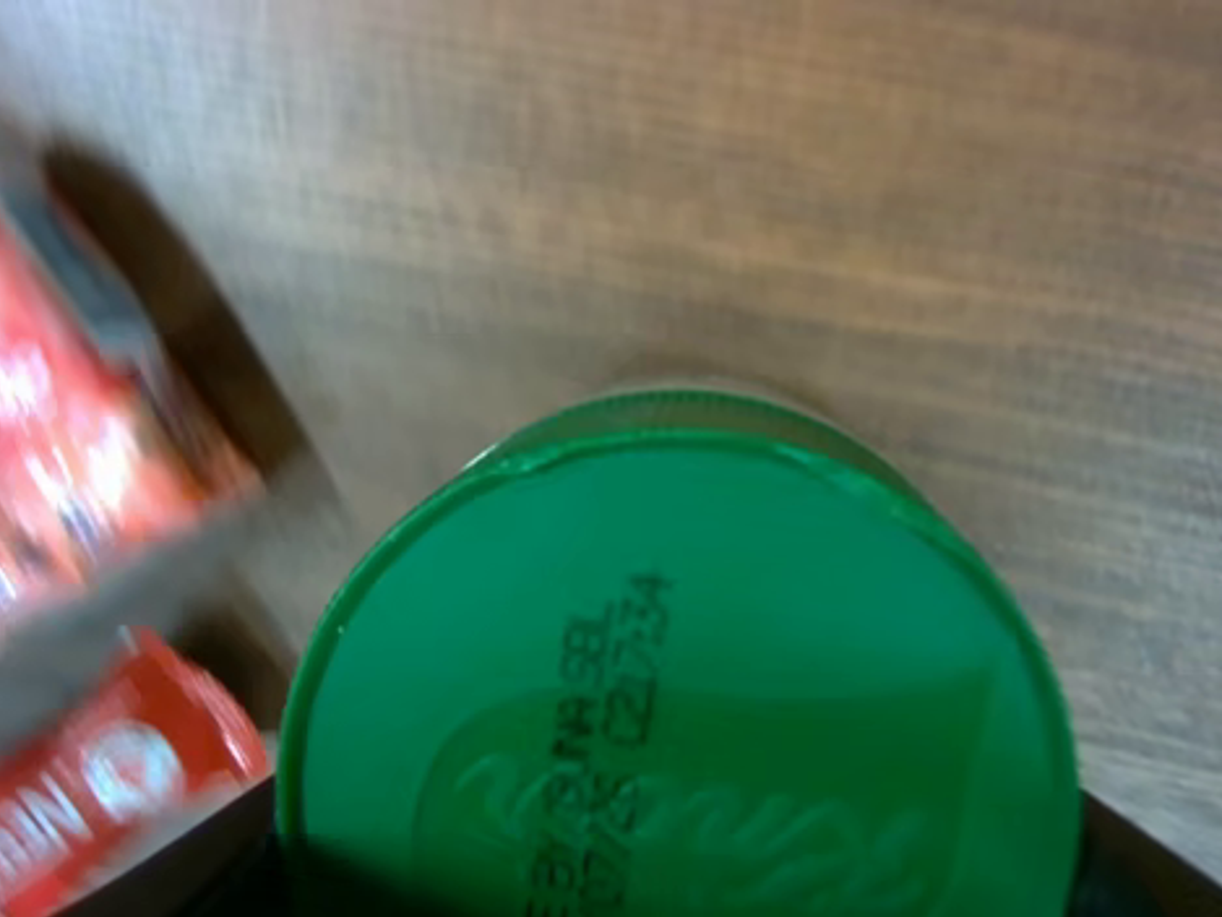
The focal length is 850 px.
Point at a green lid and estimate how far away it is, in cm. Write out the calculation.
Pixel: (681, 704)
Opposite edges: (303, 663), (1048, 663)
Apparent size = 1048 − 303 = 745 px
Actual size ≈ 5.8 cm
Depth = focal length × actual size ÷ apparent size = 850 × 5.8 ÷ 745 = 6.6 cm
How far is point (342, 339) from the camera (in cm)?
14.7
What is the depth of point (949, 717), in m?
0.07
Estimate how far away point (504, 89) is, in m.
0.14
